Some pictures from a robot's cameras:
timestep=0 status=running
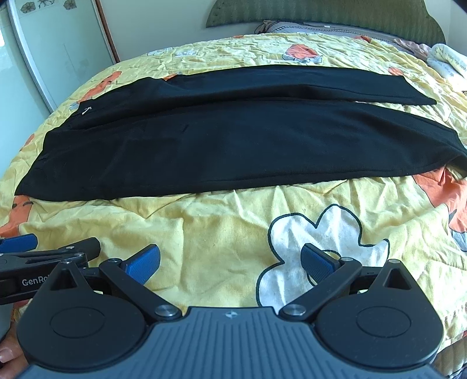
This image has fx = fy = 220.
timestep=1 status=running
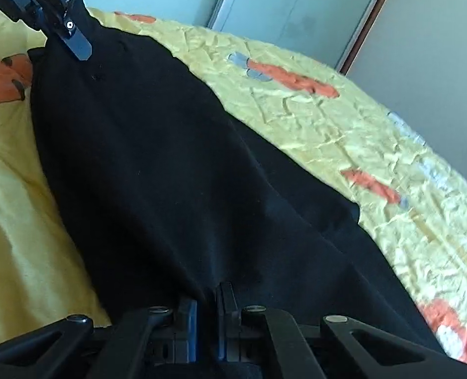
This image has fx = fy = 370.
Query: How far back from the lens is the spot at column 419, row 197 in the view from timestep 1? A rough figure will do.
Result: 17 inches
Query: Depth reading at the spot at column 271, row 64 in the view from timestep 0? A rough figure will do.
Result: 15 inches
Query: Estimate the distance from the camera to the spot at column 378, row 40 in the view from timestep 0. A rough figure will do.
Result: 23 inches
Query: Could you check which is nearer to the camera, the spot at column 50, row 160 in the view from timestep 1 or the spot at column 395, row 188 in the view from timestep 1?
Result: the spot at column 50, row 160 in the view from timestep 1
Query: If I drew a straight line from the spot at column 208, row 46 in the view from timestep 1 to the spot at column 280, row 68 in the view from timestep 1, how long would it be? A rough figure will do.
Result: 6 inches
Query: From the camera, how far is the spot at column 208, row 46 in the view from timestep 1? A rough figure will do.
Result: 20 inches
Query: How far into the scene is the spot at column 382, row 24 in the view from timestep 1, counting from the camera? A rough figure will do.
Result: 56 inches
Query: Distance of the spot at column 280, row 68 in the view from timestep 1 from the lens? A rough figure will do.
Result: 23 inches
